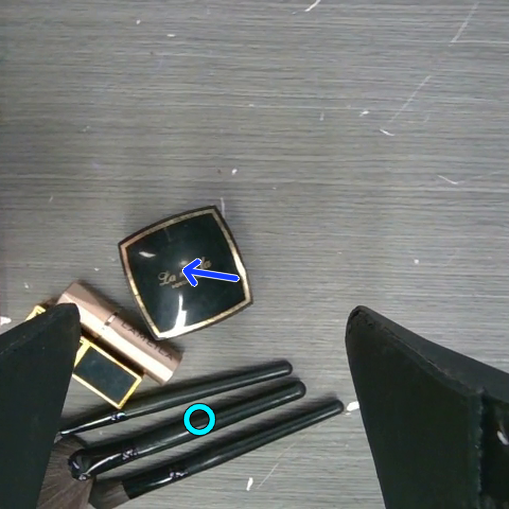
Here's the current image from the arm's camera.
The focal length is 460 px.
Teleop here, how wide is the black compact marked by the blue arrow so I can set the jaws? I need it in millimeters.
64
